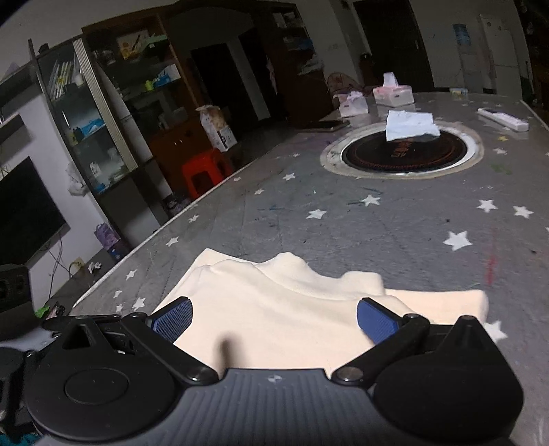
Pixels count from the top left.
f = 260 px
Along the camera's optical axis, how much farther is point (127, 311) than point (260, 292)? Answer: 7.5 cm
Estimate the distance between the camera and point (206, 212). Answer: 43.9 cm
What distance is point (102, 142) from the camera at? Answer: 133.2 cm
Based on this photo, what's the distance between point (233, 186) and point (102, 142)? Answer: 145.4 cm
Which sits further from the lens, point (404, 79) or point (208, 291)? Answer: point (404, 79)
What distance separates point (260, 292) from point (127, 311)? Answer: 20.1 cm
